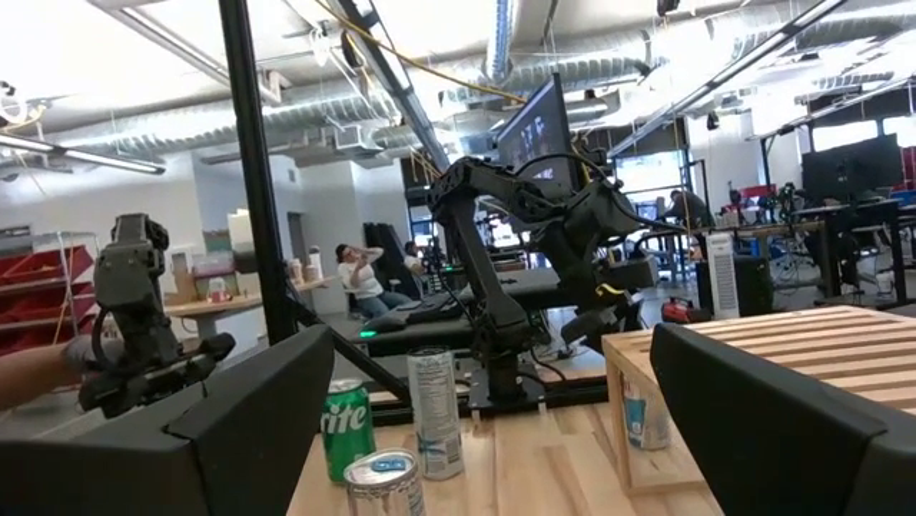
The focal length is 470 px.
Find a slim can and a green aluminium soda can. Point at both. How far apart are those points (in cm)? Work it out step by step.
Slim can: at (431, 363), depth ≈ 56.8 cm
Green aluminium soda can: at (348, 436), depth ≈ 58.3 cm
Difference across the image ≈ 14.1 cm
Depth difference = 58.3 - 56.8 = 1.5 cm
Total distance = √(difference across the image² + depth difference²) = √(14.1² + 1.5²) = 14.2 cm
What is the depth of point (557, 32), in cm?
420.4
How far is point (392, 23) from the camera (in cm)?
371.0
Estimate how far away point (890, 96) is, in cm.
474.1
